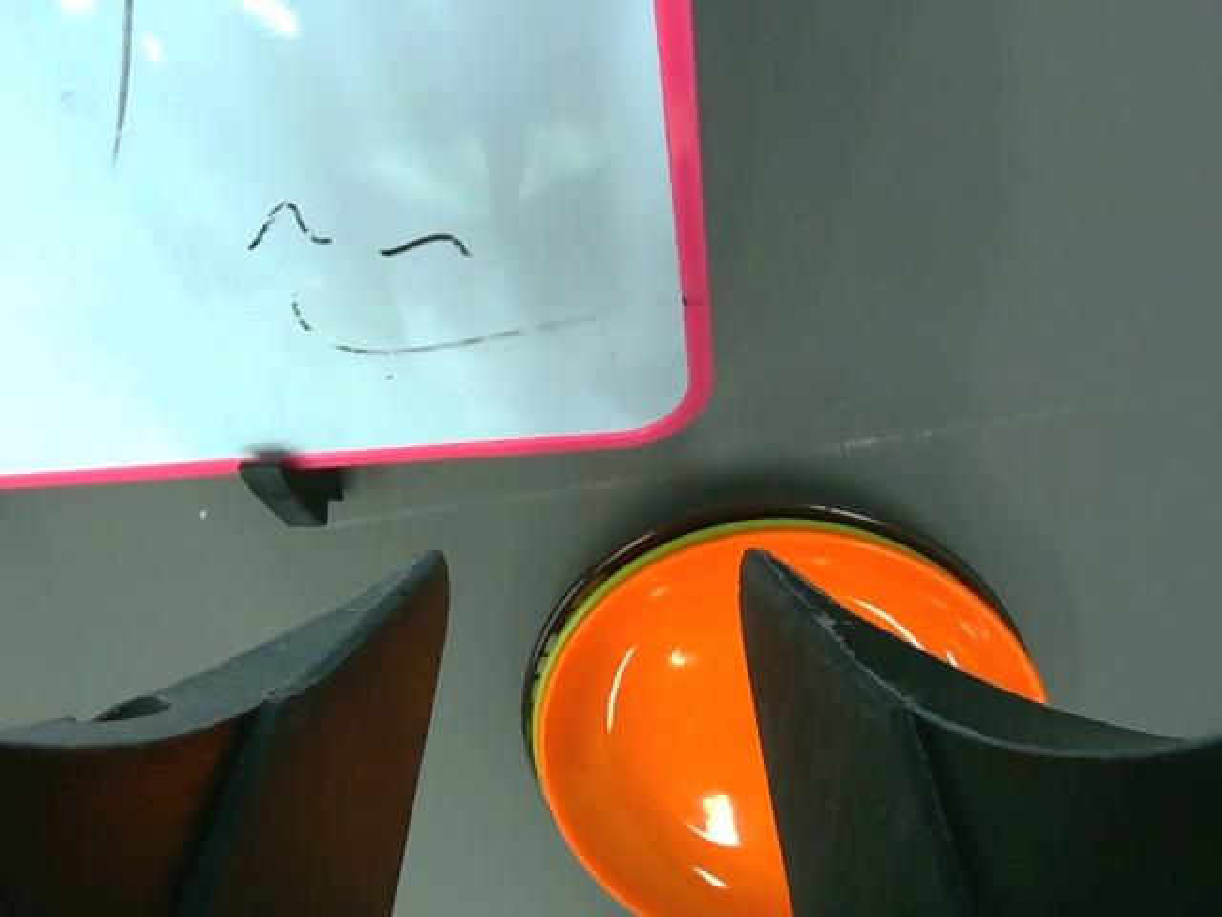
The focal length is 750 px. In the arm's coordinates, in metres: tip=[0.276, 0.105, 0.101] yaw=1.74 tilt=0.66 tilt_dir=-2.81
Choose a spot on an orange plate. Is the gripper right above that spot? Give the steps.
Orange plate: pixel (642, 725)
Going straight down, the gripper lands at: (631, 467)
Error right in the picture: about 0.006 m
Error up in the picture: about -0.084 m
Picture right, in the arm's axes = (cos(yaw), sin(yaw)) = (cos(1.74), sin(1.74)) = (-0.168, 0.986)
Picture up, in the arm's axes = (-sin(yaw), cos(yaw)) = (-0.986, -0.168)
Move = error right * picture right + error up * picture up = 0.006 * (-0.168, 0.986) + (-0.084) * (-0.986, -0.168) = (0.082, 0.020) m
Goal = tip + move = (0.276, 0.105) + (0.082, 0.020) = (0.358, 0.125) m
Distance to move = sqrt(0.082^2 + 0.020^2) = 0.084 m
Lined up (within 0.02 m)? 0.084 >= 0.02, so no
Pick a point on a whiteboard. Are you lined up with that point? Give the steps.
Whiteboard: pixel (325, 230)
Going straight down, the gripper lands at: (631, 467)
Error right in the picture: about -0.056 m
Error up in the picture: about 0.065 m
Picture right, in the arm's axes = (cos(yaw), sin(yaw)) = (cos(1.74), sin(1.74)) = (-0.168, 0.986)
Picture up, in the arm's axes = (-sin(yaw), cos(yaw)) = (-0.986, -0.168)
Move = error right * picture right + error up * picture up = -0.056 * (-0.168, 0.986) + 0.065 * (-0.986, -0.168) = (-0.055, -0.066) m
Goal = tip + move = (0.276, 0.105) + (-0.055, -0.066) = (0.221, 0.039) m
Distance to move = sqrt((-0.055)^2 + (-0.066)^2) = 0.086 m
Lined up (within 0.02 m)? 0.086 >= 0.02, so no
